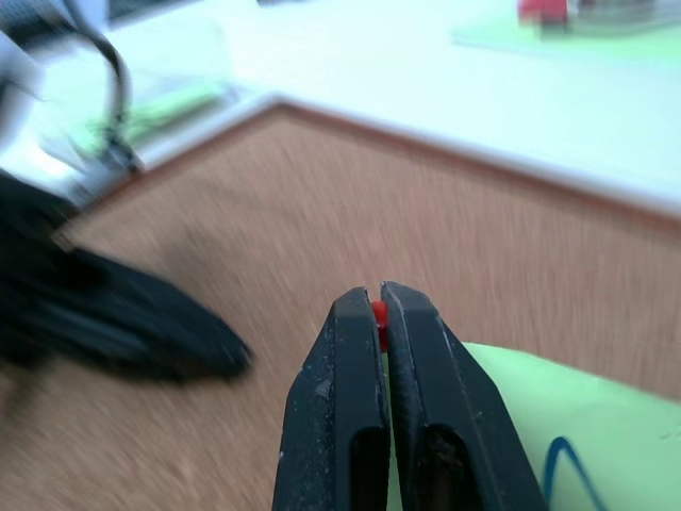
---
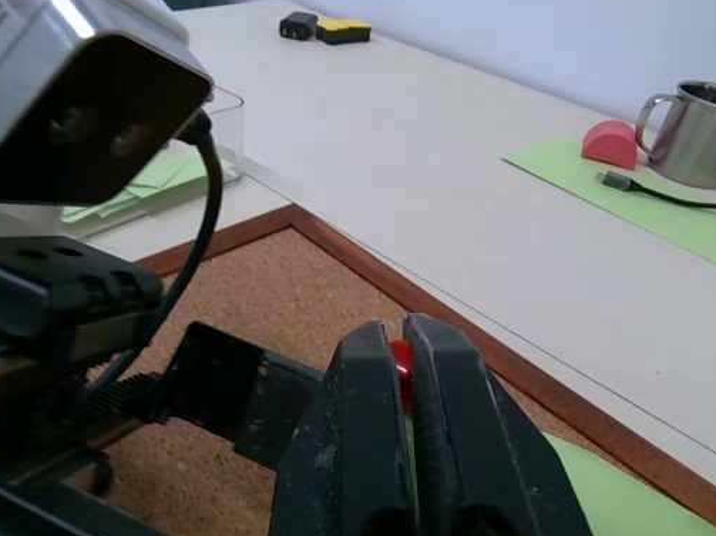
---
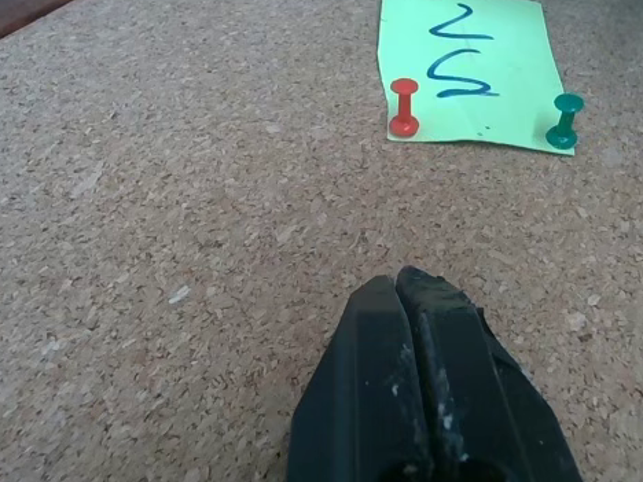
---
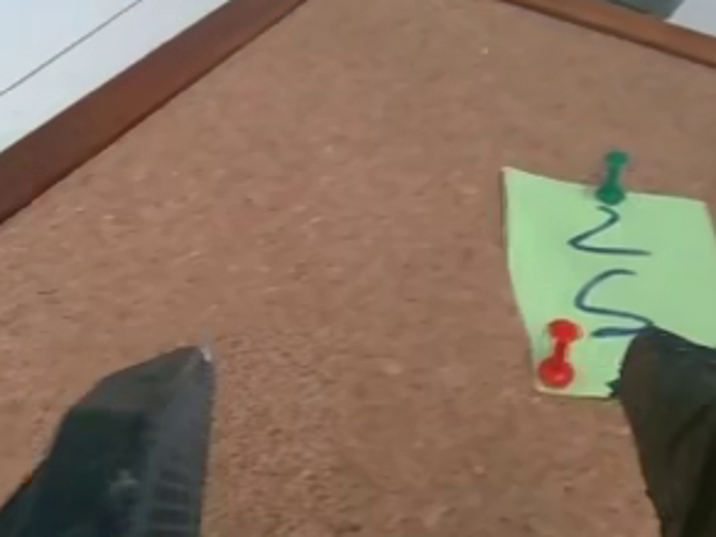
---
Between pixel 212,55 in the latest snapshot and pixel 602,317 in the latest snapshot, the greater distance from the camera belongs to pixel 212,55 in the latest snapshot.
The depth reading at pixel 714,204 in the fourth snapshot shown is 25.4 cm.
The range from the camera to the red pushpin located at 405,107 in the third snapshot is 13.4 cm.
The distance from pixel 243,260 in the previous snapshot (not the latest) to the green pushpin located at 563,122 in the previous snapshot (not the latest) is 8.4 cm.
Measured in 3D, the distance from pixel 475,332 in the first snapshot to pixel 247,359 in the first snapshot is 7.9 cm.
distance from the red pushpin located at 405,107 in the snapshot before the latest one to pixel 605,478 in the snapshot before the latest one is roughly 9.1 cm
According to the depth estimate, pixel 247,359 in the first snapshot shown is 14.4 cm from the camera.
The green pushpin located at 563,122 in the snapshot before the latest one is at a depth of 13.0 cm.
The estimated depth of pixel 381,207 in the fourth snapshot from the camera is 23.8 cm.
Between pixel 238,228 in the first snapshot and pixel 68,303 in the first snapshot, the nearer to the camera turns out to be pixel 68,303 in the first snapshot.
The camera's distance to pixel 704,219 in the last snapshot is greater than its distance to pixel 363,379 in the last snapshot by 5.5 cm.
